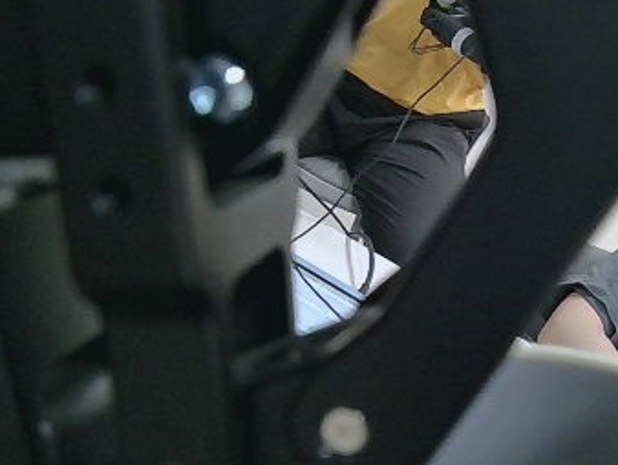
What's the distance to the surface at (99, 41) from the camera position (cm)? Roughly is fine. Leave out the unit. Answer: 9
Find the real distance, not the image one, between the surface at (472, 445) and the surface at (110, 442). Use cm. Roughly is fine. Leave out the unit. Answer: 6
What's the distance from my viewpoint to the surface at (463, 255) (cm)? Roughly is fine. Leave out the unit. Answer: 9
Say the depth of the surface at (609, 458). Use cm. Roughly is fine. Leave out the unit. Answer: 14
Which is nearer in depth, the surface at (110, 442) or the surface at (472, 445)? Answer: surface at (110, 442)
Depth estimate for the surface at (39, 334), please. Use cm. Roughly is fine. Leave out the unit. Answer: 11
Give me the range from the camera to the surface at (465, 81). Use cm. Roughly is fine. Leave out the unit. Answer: 163
